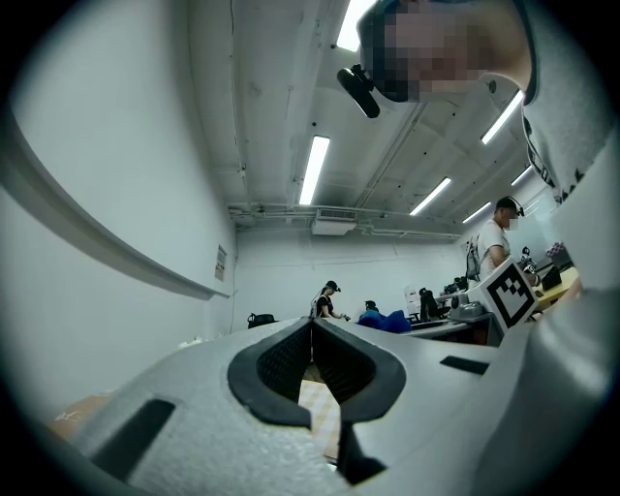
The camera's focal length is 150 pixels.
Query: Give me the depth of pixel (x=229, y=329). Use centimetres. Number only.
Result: 229.4
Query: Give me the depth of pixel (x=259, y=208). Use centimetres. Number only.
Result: 247.1
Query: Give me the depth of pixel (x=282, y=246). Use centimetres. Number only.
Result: 330.6
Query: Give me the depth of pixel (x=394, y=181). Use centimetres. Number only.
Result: 306.2
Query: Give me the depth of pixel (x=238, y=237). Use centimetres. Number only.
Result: 317.7
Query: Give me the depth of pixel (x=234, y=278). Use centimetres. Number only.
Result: 278.8
